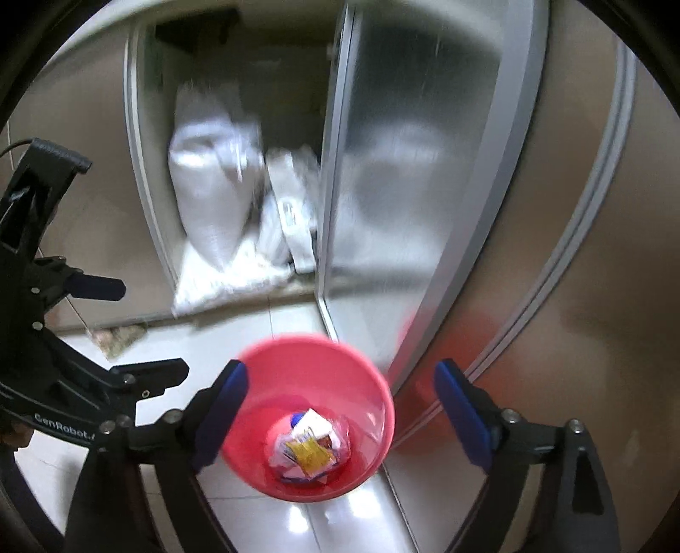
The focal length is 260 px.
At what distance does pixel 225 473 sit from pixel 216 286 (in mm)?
390

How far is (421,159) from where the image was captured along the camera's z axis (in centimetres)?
24.1

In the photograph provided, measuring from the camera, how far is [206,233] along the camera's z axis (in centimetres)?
44.1

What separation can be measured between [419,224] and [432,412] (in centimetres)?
22.0

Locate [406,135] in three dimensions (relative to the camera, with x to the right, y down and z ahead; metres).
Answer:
(0.074, -0.177, 0.253)

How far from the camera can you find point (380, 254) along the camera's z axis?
0.369 meters

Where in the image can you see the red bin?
(310, 430)

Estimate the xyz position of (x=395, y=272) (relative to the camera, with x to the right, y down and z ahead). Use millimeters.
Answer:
(70, -24, 337)

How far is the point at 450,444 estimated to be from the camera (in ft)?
0.792

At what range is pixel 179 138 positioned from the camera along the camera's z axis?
0.351 m

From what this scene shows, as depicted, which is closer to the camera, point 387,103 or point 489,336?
point 489,336

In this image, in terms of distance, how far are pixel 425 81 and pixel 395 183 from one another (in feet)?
0.447

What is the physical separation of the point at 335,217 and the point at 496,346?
1.283 feet

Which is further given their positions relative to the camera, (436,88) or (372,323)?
(372,323)

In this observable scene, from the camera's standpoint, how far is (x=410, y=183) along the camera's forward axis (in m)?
0.270

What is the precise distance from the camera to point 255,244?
0.555m

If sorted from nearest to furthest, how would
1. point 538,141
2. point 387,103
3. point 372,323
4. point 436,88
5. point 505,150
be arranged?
point 538,141 → point 505,150 → point 436,88 → point 387,103 → point 372,323

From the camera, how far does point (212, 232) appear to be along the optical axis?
1.456 feet
